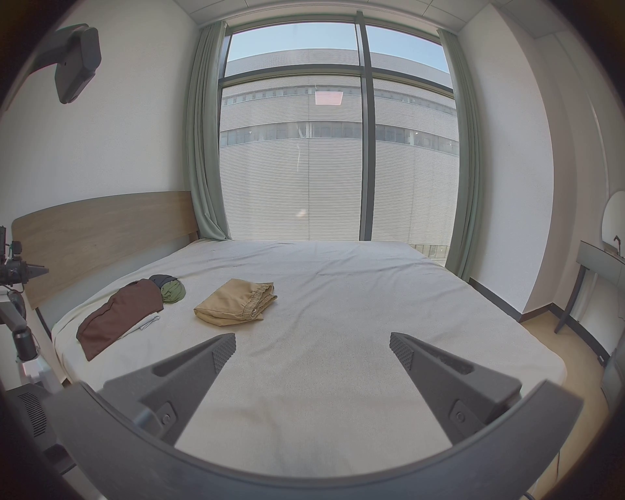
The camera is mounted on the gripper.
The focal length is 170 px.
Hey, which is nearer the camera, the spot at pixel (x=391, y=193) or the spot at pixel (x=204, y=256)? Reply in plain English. The spot at pixel (x=204, y=256), by the look of it.
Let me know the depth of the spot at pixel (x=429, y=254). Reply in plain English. Its depth is about 1.47 metres.
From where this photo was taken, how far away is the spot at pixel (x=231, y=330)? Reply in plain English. Approximately 0.44 metres.
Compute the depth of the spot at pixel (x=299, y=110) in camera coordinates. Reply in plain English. Maybe 1.26 metres.
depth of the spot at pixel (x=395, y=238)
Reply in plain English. Its depth is about 1.46 metres.
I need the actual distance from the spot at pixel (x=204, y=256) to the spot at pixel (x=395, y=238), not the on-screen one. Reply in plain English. They're about 1.56 metres apart.
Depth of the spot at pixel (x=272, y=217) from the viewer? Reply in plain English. 1.54 metres, roughly.
